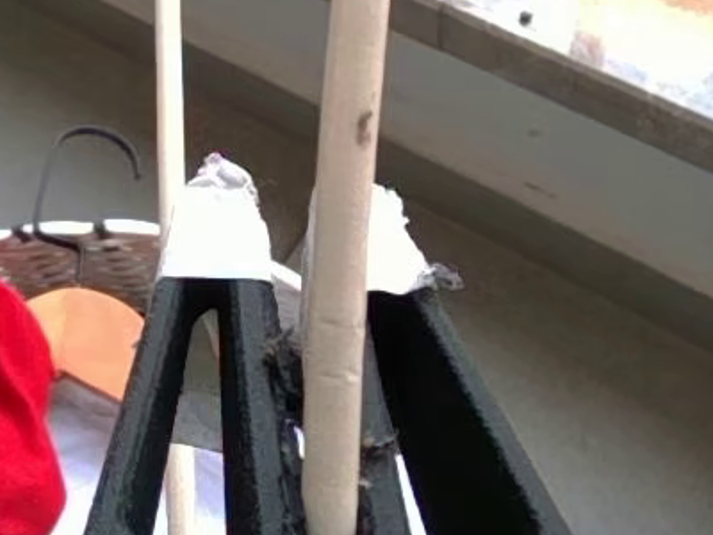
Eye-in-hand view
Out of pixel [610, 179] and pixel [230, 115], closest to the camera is pixel [610, 179].
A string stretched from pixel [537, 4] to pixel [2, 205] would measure 19.3 inches.
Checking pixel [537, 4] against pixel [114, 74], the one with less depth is pixel [537, 4].
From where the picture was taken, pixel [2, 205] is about 36.5 inches away.
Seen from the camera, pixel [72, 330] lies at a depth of 19.9 inches.
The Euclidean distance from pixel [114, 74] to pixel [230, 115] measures 4.2 inches.
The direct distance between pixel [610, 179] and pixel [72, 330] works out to 13.9 inches.
